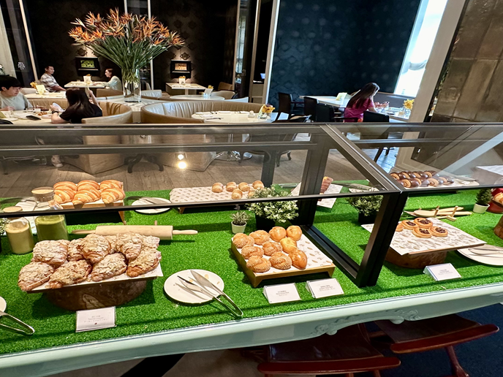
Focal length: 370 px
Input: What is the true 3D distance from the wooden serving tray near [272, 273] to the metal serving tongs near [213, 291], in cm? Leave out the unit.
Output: 17
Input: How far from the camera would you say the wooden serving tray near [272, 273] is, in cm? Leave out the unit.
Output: 100
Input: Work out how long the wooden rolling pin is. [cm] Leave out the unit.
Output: 38
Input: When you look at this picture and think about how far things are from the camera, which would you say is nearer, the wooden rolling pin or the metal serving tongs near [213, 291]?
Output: metal serving tongs
